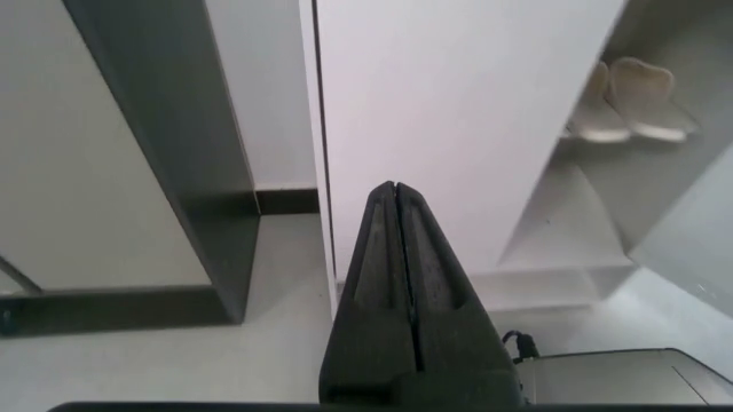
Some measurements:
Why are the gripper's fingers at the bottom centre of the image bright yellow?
The gripper's fingers are black, not bright yellow.

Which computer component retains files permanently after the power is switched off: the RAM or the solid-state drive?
The solid-state drive.

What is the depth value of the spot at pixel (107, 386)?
around 26.9 in

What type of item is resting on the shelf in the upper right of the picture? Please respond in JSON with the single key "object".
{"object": "slippers"}

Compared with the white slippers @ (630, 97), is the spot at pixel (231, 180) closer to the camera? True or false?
false

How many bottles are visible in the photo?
None are visible.

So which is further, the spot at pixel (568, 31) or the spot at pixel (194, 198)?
the spot at pixel (194, 198)

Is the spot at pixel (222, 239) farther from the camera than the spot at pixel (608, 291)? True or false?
false

